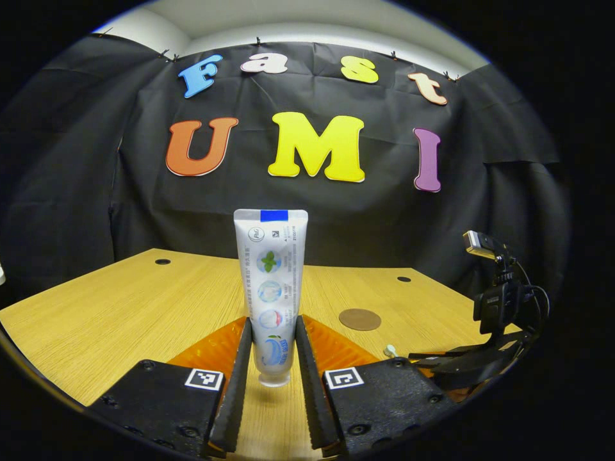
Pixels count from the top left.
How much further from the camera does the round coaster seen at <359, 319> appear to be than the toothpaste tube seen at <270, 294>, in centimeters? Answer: The camera's distance to the round coaster seen at <359, 319> is greater than its distance to the toothpaste tube seen at <270, 294> by 24.3cm.
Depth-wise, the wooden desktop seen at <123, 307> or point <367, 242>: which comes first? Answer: Looking at the wooden desktop seen at <123, 307> and point <367, 242>, what sits nearer the lens is the wooden desktop seen at <123, 307>.
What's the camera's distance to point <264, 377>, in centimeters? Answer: The estimated depth of point <264, 377> from the camera is 12.6cm.
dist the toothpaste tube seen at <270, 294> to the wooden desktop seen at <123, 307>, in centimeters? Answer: distance from the toothpaste tube seen at <270, 294> to the wooden desktop seen at <123, 307> is roughly 35.0cm
